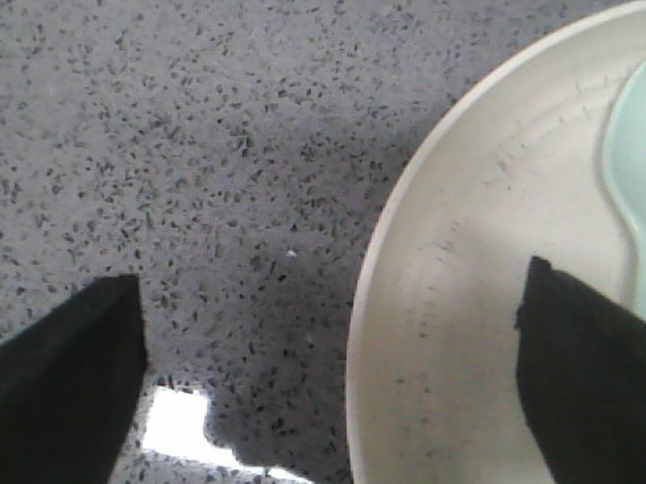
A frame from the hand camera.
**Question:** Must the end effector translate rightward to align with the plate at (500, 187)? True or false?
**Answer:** True

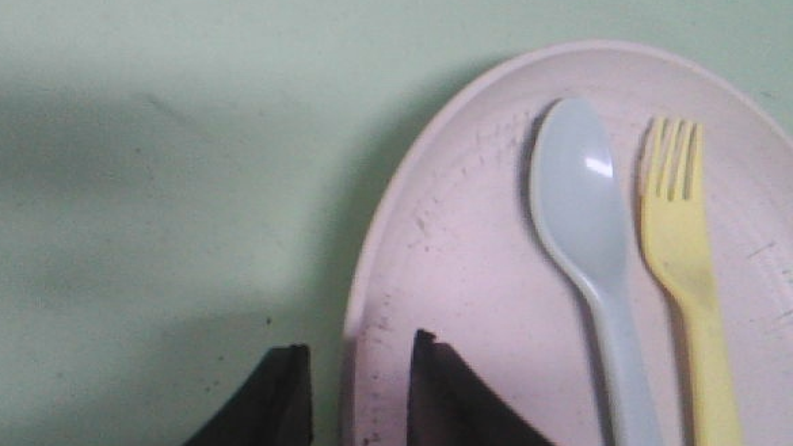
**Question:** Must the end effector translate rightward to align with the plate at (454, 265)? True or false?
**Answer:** True

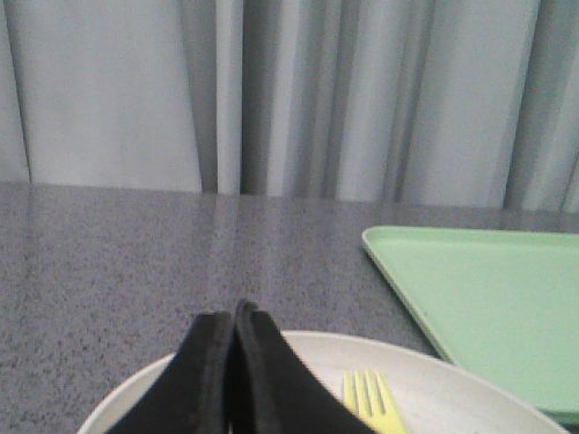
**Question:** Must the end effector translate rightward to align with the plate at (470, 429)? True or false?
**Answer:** True

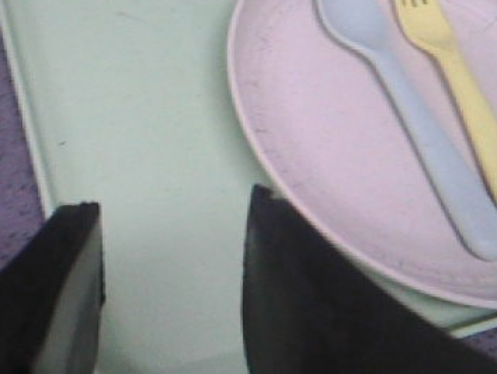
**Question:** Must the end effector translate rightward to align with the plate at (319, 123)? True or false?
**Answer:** True

